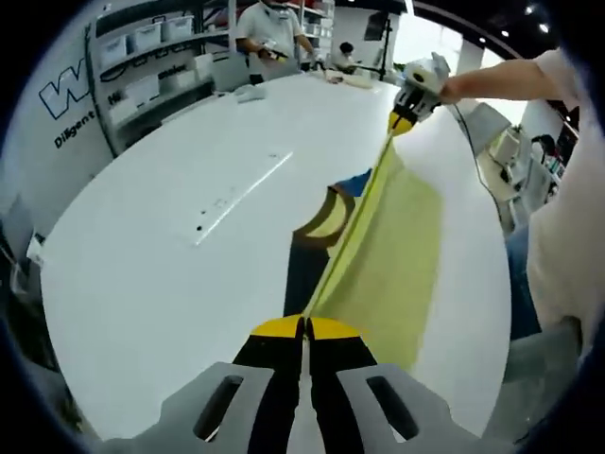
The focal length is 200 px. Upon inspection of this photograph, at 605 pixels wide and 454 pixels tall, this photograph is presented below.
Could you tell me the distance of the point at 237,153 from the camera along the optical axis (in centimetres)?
42.4

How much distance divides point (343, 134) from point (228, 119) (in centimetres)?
38.0

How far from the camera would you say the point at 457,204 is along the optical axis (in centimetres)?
36.7

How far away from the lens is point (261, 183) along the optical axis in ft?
1.18

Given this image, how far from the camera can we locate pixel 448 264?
271 millimetres

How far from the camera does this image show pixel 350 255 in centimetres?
26.0

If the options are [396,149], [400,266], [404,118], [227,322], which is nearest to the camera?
[227,322]

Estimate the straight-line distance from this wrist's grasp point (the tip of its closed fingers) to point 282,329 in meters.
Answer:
0.04

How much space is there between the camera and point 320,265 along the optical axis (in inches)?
10.24

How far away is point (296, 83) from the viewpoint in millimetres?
932

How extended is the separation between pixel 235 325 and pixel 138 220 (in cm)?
28.7

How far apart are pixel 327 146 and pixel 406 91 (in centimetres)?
23.3

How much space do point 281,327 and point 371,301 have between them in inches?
6.55

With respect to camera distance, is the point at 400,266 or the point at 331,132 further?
the point at 331,132

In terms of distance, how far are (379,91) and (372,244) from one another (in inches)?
47.94

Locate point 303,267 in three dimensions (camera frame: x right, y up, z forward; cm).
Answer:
(-0.3, -5.2, 25.7)

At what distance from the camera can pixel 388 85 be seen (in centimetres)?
127.4

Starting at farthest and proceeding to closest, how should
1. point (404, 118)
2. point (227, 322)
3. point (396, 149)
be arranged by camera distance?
point (396, 149) > point (404, 118) > point (227, 322)

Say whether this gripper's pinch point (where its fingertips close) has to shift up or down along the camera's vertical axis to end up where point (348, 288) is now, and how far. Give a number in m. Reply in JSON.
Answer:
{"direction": "down", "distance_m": 0.024}

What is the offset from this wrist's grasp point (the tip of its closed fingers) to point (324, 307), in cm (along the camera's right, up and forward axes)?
(2.4, -4.2, 9.1)

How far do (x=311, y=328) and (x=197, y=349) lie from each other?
0.18 metres

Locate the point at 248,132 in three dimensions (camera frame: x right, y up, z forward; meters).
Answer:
(-0.160, 0.257, 0.493)

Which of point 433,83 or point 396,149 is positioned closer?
point 433,83

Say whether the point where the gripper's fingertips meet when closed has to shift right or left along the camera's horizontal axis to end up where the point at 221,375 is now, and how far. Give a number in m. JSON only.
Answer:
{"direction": "left", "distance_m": 0.027}

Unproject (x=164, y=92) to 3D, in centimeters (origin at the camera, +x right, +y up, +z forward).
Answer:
(-151.7, 144.3, 137.7)

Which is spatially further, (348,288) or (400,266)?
(400,266)

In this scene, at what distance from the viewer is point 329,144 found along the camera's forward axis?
466 mm
